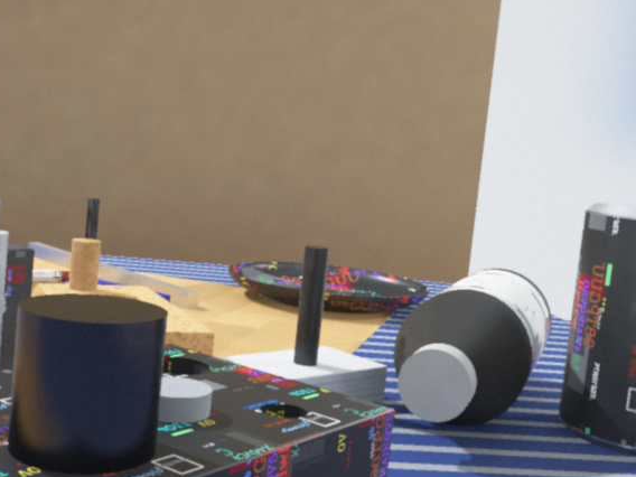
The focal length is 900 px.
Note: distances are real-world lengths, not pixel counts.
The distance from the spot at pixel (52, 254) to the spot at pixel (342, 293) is 25.6 cm.
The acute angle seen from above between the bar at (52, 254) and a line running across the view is 46 degrees.
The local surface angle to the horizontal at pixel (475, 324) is 33 degrees.
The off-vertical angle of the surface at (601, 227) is 0 degrees.
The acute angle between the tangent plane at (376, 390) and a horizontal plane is 90 degrees.
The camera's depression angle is 6 degrees.
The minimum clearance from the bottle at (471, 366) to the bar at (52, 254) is 18.4 cm.
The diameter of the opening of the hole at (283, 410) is 1.4 cm.
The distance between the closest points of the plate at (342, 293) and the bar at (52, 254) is 5.0 cm.
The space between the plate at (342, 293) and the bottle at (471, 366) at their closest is 11.0 cm.
